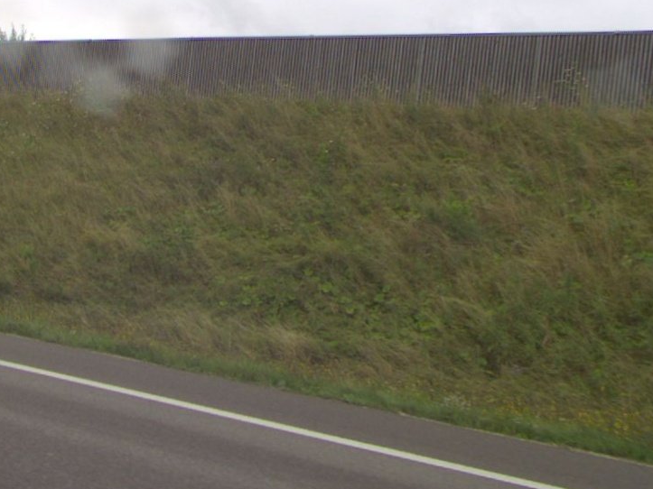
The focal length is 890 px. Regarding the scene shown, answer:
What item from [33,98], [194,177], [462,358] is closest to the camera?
[462,358]

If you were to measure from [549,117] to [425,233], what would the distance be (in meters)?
5.17

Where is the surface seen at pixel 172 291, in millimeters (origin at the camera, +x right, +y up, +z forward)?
(-3309, -988, 18999)

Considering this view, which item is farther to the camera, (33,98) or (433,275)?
(33,98)

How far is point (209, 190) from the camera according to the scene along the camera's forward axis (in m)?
22.3

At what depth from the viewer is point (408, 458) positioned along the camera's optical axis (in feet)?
28.6

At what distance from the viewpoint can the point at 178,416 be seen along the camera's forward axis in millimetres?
8857

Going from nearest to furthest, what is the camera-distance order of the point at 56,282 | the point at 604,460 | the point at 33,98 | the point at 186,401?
the point at 186,401
the point at 604,460
the point at 56,282
the point at 33,98

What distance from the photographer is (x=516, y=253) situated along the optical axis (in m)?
18.6

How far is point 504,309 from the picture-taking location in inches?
671

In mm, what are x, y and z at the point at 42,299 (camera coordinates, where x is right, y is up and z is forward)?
(-6339, -1175, 19280)

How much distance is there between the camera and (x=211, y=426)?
8.59 m

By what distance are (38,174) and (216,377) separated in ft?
45.2

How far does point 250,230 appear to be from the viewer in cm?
2057

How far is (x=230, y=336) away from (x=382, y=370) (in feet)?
9.60

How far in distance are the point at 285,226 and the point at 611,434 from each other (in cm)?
935

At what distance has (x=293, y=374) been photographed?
1358 centimetres

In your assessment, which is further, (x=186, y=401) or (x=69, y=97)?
(x=69, y=97)

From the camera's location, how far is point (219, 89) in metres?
27.8

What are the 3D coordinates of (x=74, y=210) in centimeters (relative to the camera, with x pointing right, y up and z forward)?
(-641, 86, 2210)

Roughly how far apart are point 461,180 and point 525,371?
6323mm

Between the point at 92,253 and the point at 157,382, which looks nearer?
the point at 157,382

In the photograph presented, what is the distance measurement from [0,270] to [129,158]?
5.76 meters
